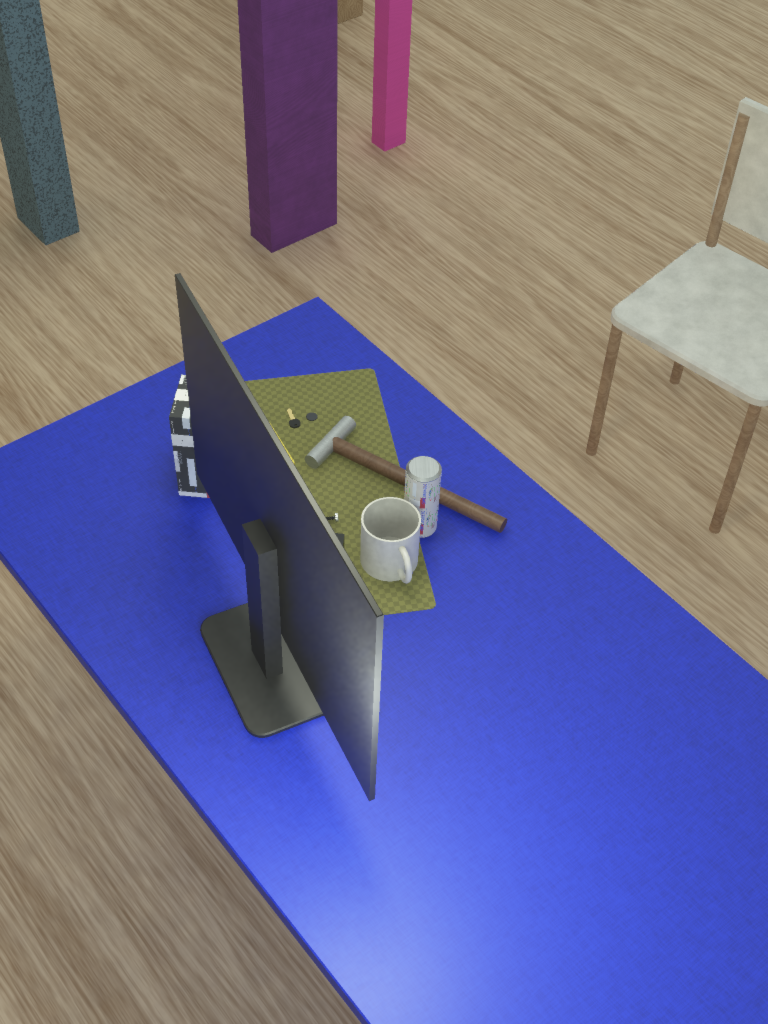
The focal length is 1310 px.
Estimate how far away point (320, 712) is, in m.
1.786
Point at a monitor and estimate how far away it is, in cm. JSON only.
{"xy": [279, 569], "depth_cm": 165.5}
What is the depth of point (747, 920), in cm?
161.7
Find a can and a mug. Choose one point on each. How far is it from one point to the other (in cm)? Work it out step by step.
Can: pixel (424, 491), depth: about 192.9 cm
Mug: pixel (390, 526), depth: about 199.0 cm
Gap in the image plane: about 7.2 cm
Depth gap = 199.0 - 192.9 = 6.1 cm
Distance = sqrt(gap in the image plane^2 + depth gap^2) = sqrt(7.2^2 + 6.1^2) = 9.4 cm
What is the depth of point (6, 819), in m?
2.652
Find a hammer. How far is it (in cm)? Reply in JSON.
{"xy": [393, 472], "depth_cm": 207.2}
